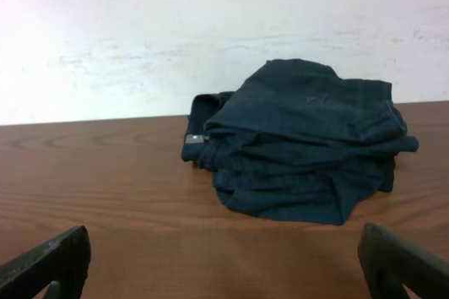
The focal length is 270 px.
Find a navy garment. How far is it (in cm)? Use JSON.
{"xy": [298, 138], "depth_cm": 34.0}
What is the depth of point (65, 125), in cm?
65.4
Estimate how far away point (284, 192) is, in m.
0.346
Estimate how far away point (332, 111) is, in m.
0.358
